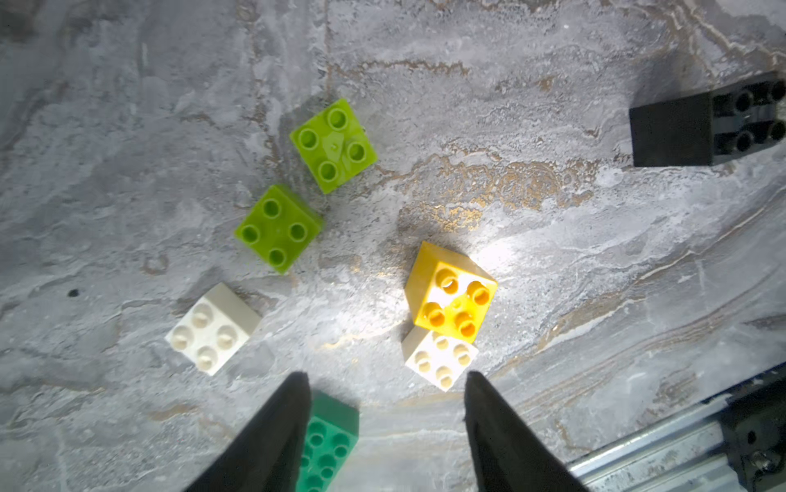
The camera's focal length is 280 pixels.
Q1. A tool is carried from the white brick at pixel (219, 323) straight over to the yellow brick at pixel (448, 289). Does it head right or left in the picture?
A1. right

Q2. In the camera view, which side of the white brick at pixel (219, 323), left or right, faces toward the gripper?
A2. right

